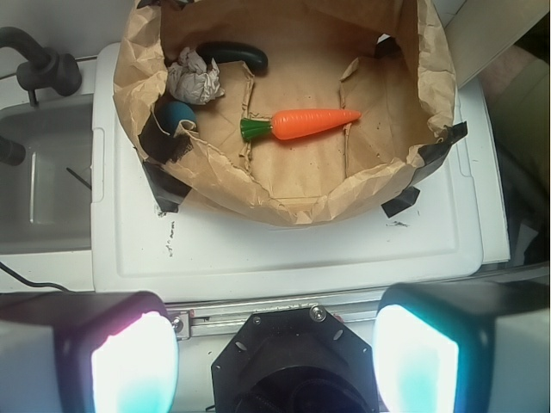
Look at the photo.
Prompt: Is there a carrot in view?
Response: yes

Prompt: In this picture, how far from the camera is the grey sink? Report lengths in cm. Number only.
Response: 31.8

